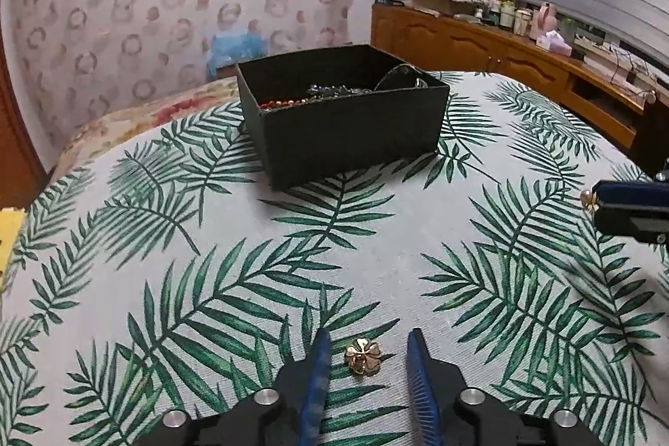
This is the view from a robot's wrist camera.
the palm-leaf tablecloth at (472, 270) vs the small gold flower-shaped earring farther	The palm-leaf tablecloth
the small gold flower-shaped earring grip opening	1.5 cm
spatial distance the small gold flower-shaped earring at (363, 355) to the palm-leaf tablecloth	7.4 cm
